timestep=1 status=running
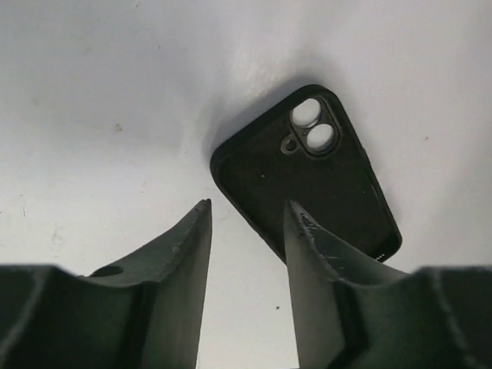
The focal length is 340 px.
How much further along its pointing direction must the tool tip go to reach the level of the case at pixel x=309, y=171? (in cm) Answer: 3.4
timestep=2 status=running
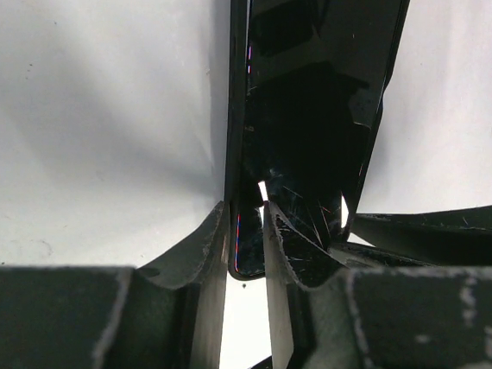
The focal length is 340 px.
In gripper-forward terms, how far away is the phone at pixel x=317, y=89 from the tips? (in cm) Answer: 3.6
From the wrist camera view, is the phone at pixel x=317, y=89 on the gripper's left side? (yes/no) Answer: No.
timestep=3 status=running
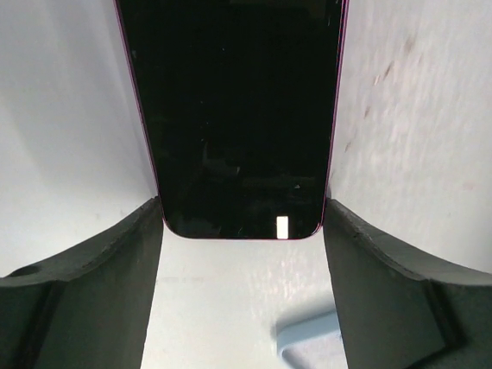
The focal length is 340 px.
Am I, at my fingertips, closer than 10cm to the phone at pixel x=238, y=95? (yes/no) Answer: Yes.
